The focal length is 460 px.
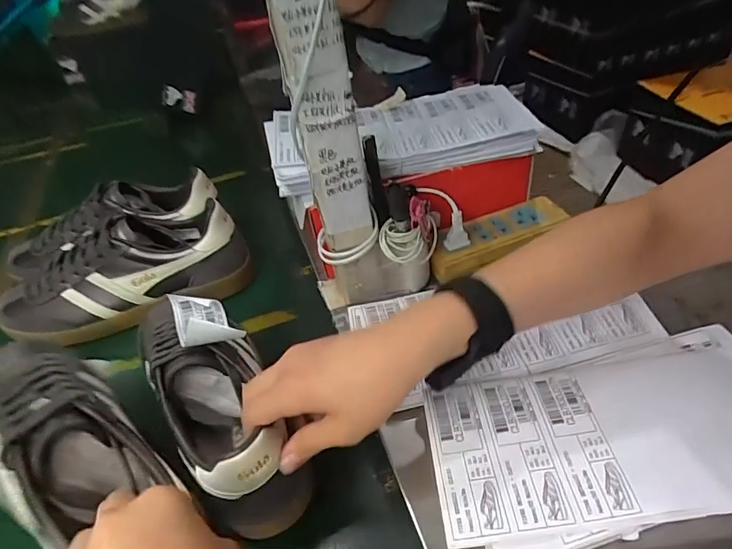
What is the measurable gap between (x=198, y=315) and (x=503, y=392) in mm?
264

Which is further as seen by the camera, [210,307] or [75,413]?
[210,307]

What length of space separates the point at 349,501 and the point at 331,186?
0.250m

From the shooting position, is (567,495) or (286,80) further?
(286,80)

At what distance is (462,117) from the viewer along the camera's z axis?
1.545 feet

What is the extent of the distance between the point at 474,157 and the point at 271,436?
12.46 inches

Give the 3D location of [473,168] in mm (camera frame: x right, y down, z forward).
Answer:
(110, -108, 466)

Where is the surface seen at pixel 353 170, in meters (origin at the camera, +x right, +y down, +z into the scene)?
(-0.009, -0.084, 0.373)

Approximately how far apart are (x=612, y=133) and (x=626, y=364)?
1751 millimetres

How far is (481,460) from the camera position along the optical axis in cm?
30.9

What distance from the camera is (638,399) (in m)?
0.324

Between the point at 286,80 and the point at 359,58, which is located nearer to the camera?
the point at 286,80

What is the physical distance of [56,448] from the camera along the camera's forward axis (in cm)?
28.9

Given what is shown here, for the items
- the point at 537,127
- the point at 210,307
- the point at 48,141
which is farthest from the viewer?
the point at 48,141

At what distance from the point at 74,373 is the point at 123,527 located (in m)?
0.186

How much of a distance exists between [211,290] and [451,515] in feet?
1.153

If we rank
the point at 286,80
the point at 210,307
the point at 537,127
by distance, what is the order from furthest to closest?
the point at 537,127 > the point at 210,307 > the point at 286,80

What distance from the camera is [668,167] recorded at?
1690mm

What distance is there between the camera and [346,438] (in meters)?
0.291

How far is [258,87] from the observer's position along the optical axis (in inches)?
40.96

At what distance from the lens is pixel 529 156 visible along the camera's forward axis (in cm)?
46.3

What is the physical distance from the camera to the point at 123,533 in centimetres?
21.1

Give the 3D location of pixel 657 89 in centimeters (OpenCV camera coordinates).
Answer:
(108.1, -68.6, 166.6)
